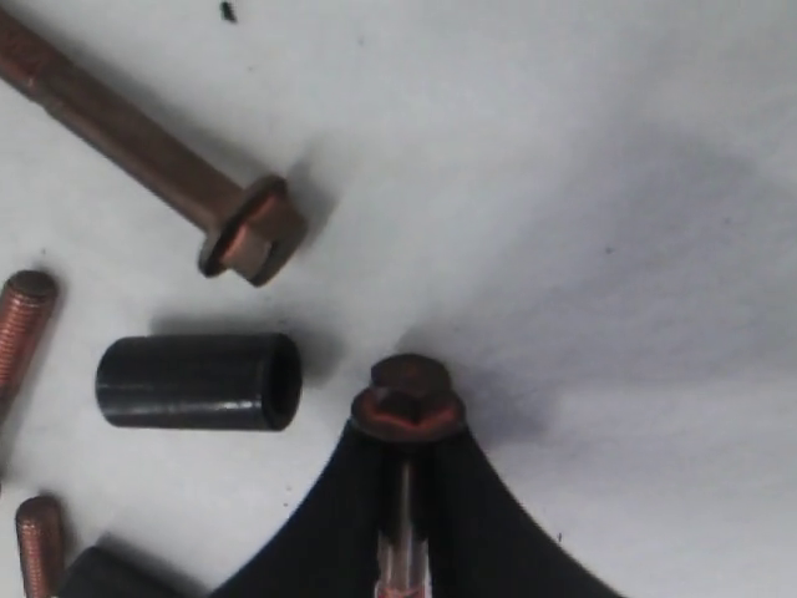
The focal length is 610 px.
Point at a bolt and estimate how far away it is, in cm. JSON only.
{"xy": [407, 399], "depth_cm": 10.4}
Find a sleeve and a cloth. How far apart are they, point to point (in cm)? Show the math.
Sleeve: pixel (201, 383), depth ≈ 11.0 cm
Cloth: pixel (623, 187), depth ≈ 9.7 cm
Gap across the image ≈ 7.9 cm
Depth gap = 11.0 − 9.7 = 1.3 cm
Total distance = √(gap across the image² + depth gap²) = √(7.9² + 1.3²) = 8.0 cm
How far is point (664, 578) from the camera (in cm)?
12.1
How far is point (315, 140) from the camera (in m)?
0.105
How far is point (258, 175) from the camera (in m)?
0.110
